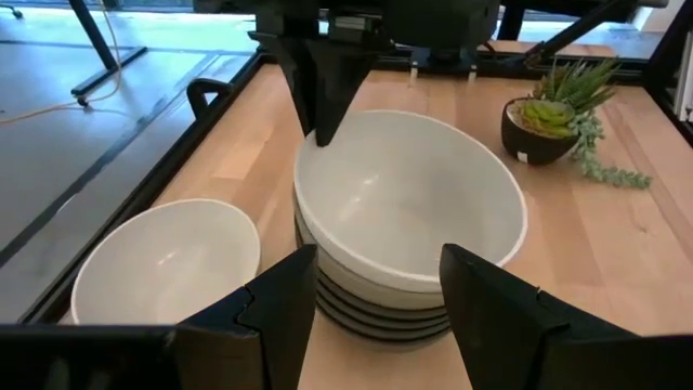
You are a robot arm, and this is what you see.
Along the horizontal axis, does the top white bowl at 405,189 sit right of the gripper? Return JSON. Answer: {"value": true}
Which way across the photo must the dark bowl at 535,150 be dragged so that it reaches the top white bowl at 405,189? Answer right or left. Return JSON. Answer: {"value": "left"}
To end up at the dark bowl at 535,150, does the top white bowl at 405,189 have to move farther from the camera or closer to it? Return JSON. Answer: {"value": "farther"}
